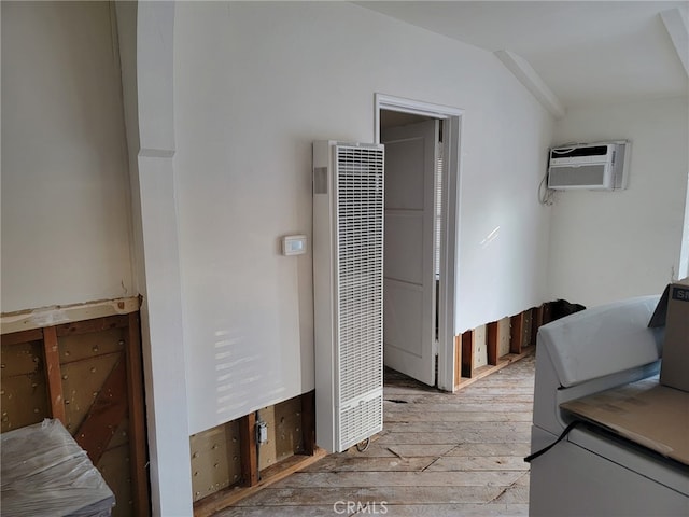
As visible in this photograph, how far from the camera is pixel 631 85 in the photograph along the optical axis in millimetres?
3219

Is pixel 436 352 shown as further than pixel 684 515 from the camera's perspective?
Yes

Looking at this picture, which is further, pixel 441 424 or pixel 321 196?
pixel 441 424

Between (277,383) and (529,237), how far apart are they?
269cm

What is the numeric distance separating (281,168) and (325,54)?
676mm

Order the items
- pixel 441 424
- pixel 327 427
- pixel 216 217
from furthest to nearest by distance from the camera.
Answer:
pixel 441 424 > pixel 327 427 > pixel 216 217

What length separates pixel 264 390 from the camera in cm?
224

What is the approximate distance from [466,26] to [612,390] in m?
2.30

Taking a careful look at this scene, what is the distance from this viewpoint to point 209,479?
2.19m

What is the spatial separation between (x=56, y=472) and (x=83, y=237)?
0.85 metres

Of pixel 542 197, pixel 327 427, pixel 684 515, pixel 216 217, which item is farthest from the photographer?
pixel 542 197

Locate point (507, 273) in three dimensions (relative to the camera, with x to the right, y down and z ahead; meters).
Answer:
(1.39, 0.12, 3.68)

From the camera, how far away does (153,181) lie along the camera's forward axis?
172 centimetres

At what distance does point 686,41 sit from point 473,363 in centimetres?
260

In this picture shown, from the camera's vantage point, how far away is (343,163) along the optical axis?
221 centimetres

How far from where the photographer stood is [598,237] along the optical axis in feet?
12.3

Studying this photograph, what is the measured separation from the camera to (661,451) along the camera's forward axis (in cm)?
107

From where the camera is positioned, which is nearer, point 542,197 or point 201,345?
point 201,345

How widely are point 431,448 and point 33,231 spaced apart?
2364mm

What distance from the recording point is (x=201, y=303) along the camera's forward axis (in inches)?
77.5

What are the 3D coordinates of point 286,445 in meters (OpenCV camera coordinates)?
(-0.33, 1.08, 2.49)

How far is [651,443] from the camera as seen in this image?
3.60 ft

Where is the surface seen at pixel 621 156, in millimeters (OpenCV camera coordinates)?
(2248, -825, 3494)
